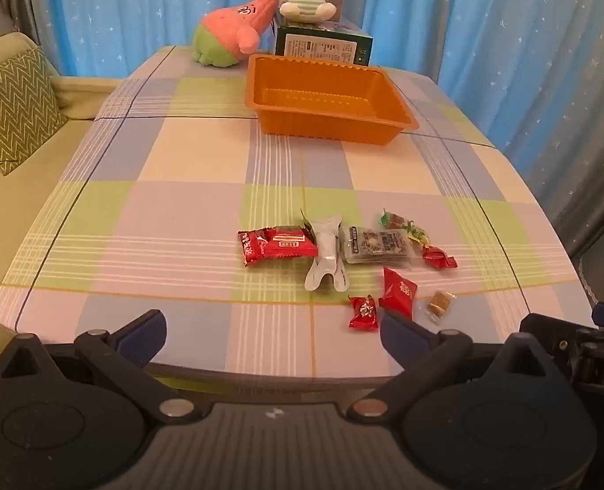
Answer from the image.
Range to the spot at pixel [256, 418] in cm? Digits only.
5.7
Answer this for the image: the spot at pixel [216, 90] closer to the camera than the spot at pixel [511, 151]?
yes
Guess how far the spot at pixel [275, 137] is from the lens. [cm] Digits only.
50.7
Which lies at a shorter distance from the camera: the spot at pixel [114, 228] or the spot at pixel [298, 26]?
spot at pixel [114, 228]
